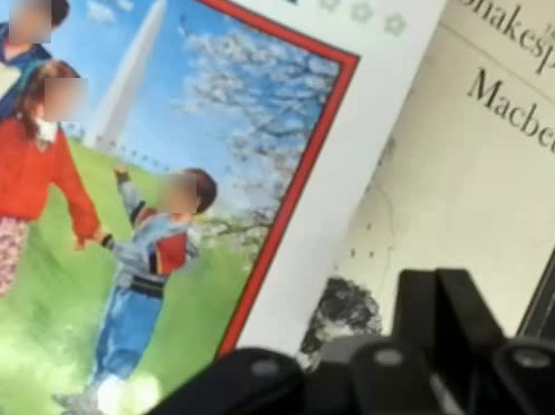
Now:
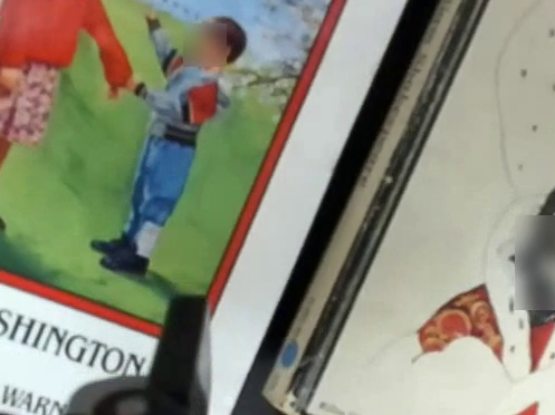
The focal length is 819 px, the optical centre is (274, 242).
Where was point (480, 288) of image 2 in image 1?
hidden
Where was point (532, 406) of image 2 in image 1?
out of view
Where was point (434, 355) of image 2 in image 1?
out of view
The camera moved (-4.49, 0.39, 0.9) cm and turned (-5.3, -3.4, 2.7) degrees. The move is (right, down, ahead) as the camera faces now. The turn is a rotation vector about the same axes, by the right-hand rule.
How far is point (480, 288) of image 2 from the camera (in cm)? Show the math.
Match in image 1: hidden, so can't triangulate
Depth ≈ 19.2 cm
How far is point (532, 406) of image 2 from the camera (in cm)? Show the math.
Match in image 1: out of view, so can't triangulate
Depth ≈ 20.1 cm
